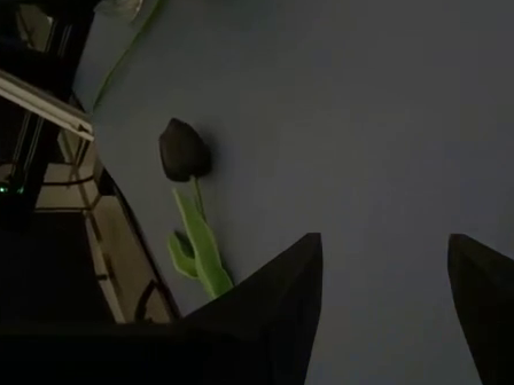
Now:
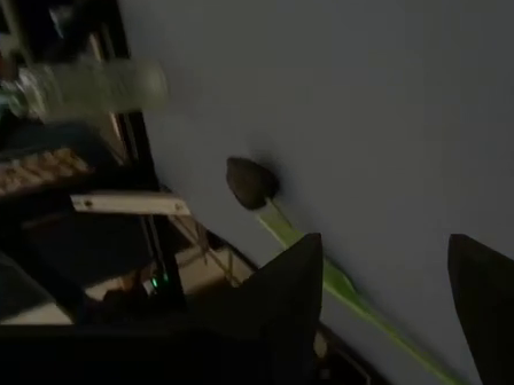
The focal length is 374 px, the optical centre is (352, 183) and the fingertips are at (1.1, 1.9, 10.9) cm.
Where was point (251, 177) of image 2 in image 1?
[188, 148]
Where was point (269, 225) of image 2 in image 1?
[181, 203]
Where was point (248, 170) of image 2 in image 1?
[187, 139]
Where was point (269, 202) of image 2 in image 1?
[192, 180]
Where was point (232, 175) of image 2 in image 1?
[168, 138]
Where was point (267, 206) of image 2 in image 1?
[189, 184]
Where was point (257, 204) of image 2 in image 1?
[180, 177]
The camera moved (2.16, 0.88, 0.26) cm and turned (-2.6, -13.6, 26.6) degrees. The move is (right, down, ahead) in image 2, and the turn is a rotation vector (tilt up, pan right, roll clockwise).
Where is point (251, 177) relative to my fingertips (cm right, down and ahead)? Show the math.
In image 1: (188, 148)
Lens distortion: small
Without the rotation = (188, 148) rotated by (2.6, 13.6, -26.6) degrees = (280, 187)
Disparity in x = 280 - 251 = 29 px
Pixels from centre = 280 - 352 = -72 px
Depth = (focal length * move right - pixels from centre * move ahead) / disparity = (374 * 2.16 - (-72) * 0.26) / 29 = (807.84 - (-18.72)) / 29 = 826.56 / 29 = 28.5 cm
Right of the camera = (x - centre x) * depth / focal length = (251 - 352) * 28.5 / 374 = -7.7 cm
Down from the camera = (y - centre y) * depth / focal length = (177 - 183) * 28.5 / 374 = -0.5 cm
From the fingertips = (right, down, depth) - fingertips = (-7.7, -0.5, 28.5) - (1.1, 1.9, 10.9) = (-8.8, -2.4, 17.6) cm
Is that point where the fingertips would close? no
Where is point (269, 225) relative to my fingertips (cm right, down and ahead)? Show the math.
In image 1: (181, 203)
Lens distortion: small
Without the rotation = (181, 203) rotated by (2.6, 13.6, -26.6) degrees = (298, 235)
Disparity in x = 298 - 269 = 29 px
Pixels from centre = 298 - 352 = -54 px
Depth = (focal length * move right - pixels from centre * move ahead) / disparity = (374 * 2.16 - (-54) * 0.26) / 29 = (807.84 - (-14.04)) / 29 = 821.88 / 29 = 28.3 cm
Right of the camera = (x - centre x) * depth / focal length = (269 - 352) * 28.3 / 374 = -6.3 cm
Down from the camera = (y - centre y) * depth / focal length = (225 - 183) * 28.3 / 374 = 3.2 cm
From the fingertips = (right, down, depth) - fingertips = (-6.3, 3.2, 28.3) - (1.1, 1.9, 10.9) = (-7.4, 1.3, 17.4) cm
Is that point where the fingertips would close? no
